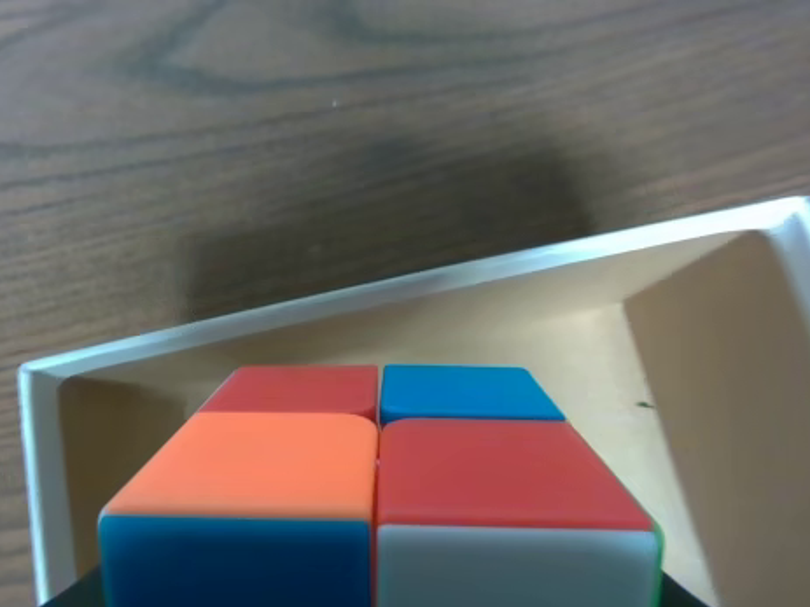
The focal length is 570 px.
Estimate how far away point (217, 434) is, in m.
0.07
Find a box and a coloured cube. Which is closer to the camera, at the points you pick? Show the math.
Box: pixel (684, 326), depth ≈ 18.0 cm
Coloured cube: pixel (522, 543), depth ≈ 5.5 cm
Depths: 5.5 < 18.0
Closer: coloured cube
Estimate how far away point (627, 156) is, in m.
0.25
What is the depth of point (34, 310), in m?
0.24
